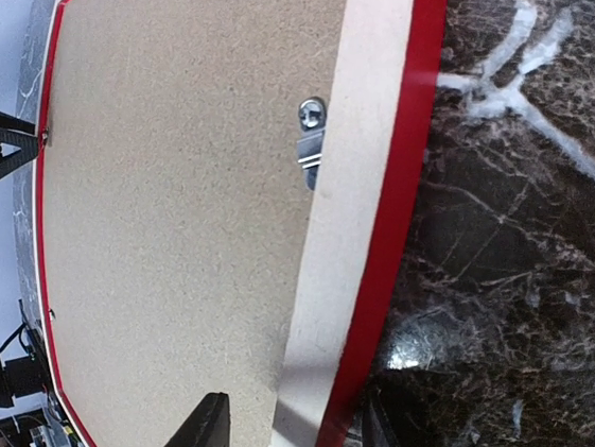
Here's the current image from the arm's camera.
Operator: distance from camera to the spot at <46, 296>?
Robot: The depth of the spot at <46, 296> is 317 millimeters.
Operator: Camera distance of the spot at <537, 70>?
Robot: The spot at <537, 70> lies at roughly 62 millimeters from the camera.
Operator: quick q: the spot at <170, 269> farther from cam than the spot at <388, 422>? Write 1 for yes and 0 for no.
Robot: 1
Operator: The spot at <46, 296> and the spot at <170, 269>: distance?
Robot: The 3D distance between the spot at <46, 296> and the spot at <170, 269> comes to 281 millimeters.
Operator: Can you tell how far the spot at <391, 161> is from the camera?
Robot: The scene depth at the spot at <391, 161> is 74 millimeters.
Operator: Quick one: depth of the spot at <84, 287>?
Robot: The scene depth at the spot at <84, 287> is 223 millimeters.
